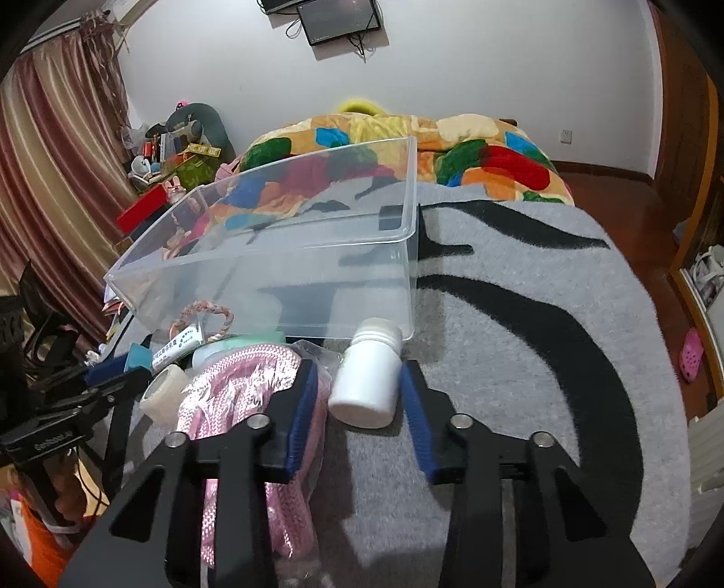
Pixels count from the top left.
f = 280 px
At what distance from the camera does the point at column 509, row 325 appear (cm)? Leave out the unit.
14
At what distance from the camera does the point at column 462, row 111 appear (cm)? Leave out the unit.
127
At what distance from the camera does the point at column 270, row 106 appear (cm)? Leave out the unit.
137
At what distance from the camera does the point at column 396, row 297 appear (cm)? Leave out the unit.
13
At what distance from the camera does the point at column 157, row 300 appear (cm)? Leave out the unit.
18
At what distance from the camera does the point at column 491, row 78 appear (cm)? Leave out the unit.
106
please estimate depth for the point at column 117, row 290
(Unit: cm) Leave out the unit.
18
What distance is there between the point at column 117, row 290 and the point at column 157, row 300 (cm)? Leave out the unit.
6
